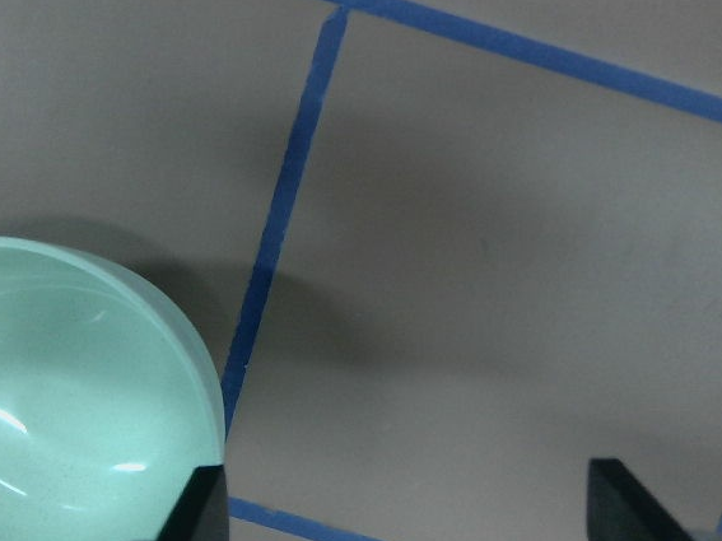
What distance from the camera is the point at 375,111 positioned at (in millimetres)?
244

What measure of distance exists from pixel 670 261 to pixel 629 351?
4.2 centimetres

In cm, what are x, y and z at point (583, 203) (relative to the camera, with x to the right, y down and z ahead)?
(9.3, -2.8, 24.6)

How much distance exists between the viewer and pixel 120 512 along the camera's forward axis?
25.7cm

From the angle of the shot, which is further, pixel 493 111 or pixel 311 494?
pixel 311 494

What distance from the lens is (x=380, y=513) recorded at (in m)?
0.269

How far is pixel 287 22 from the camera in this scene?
9.44 inches

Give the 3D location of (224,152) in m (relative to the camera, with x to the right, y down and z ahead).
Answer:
(-0.057, -0.050, 0.248)

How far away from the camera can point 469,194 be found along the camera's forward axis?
247mm

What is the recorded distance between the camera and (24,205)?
0.253 metres

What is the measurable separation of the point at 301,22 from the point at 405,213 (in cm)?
8.9

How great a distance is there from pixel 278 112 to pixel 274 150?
0.052 ft

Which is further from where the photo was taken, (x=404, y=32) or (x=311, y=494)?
(x=311, y=494)

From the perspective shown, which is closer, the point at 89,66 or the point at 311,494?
the point at 89,66

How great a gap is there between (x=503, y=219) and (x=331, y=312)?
3.27 inches

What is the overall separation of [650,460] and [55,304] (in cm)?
26.7

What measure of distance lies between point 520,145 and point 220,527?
0.598ft

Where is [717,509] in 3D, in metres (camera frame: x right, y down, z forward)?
(0.159, 0.107, 0.264)

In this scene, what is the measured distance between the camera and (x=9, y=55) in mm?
245

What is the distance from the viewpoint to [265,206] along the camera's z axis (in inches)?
9.87

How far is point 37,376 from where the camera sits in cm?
25.7
